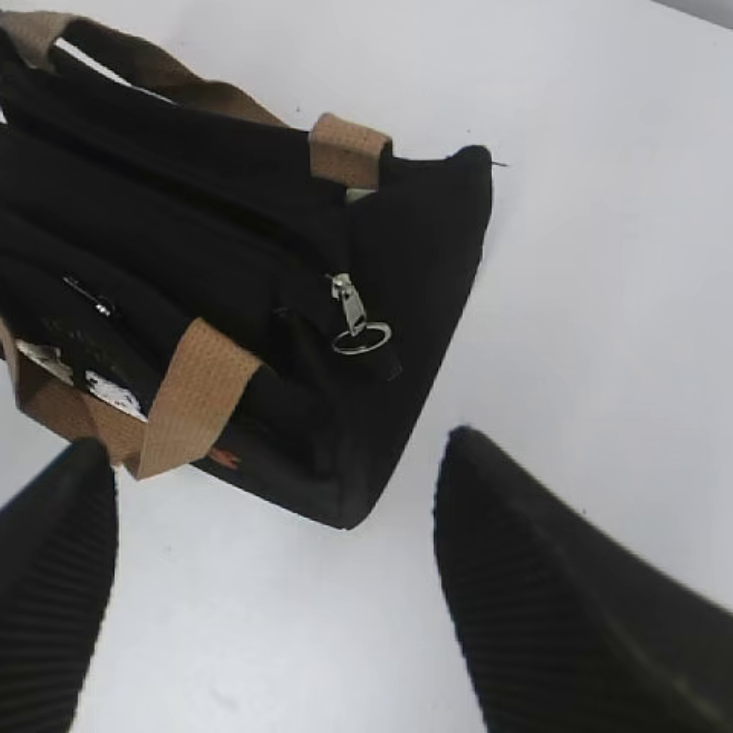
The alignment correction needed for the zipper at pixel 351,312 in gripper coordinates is 1.1 in to the right and 1.0 in down.
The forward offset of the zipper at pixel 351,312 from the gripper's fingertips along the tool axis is 5.4 in.
